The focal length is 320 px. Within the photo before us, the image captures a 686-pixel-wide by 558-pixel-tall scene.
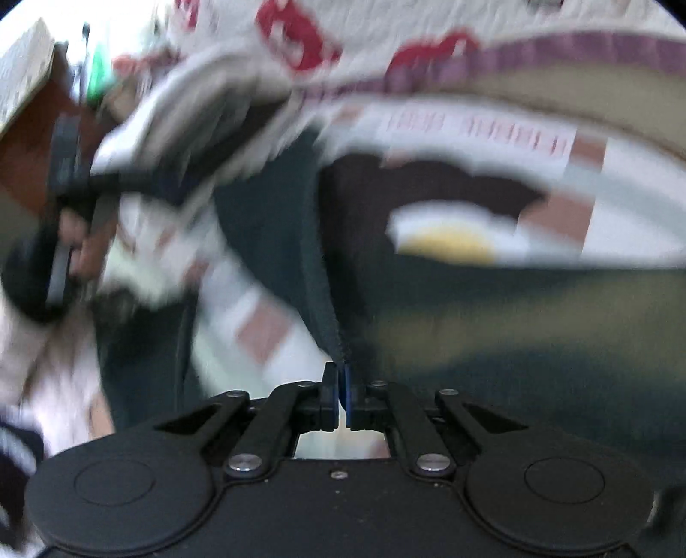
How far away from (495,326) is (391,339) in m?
0.089

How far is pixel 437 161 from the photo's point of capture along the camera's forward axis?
0.367m

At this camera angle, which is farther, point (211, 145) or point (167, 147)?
point (211, 145)

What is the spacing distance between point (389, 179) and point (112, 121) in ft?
3.534

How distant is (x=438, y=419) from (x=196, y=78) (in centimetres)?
58.4

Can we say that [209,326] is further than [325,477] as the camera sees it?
Yes

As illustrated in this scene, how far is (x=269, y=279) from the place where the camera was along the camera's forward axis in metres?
0.372

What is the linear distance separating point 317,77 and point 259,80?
141 mm

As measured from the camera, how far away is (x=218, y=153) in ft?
1.721

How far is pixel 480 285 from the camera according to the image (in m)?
0.257

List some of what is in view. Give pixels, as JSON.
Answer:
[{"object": "checked blanket", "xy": [634, 201]}]

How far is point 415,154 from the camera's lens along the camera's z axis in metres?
0.393

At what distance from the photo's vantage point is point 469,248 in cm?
28.2

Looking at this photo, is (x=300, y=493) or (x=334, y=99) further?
(x=334, y=99)

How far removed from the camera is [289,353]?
0.305 metres

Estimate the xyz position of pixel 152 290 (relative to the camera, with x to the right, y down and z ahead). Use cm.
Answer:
(-33.8, -0.8, 50.3)

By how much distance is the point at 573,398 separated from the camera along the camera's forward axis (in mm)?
162

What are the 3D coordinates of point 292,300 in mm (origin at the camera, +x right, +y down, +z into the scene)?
(-51, 6, 336)
